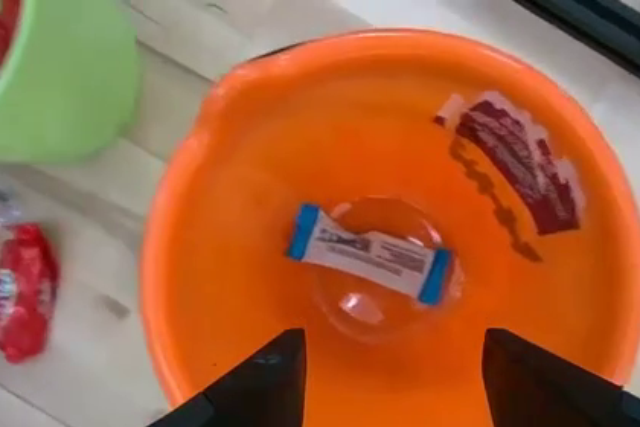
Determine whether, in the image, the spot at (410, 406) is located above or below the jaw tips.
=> In the image, the spot at (410, 406) is below the jaw tips.
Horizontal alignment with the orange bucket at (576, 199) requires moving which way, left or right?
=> It's right for the orange bucket.
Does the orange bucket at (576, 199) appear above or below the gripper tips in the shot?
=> The orange bucket at (576, 199) appears above the gripper tips in the shot.
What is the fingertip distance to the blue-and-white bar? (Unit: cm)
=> About 17.5cm straight-line.
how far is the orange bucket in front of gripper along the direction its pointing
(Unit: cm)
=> About 7.8cm along the axis.
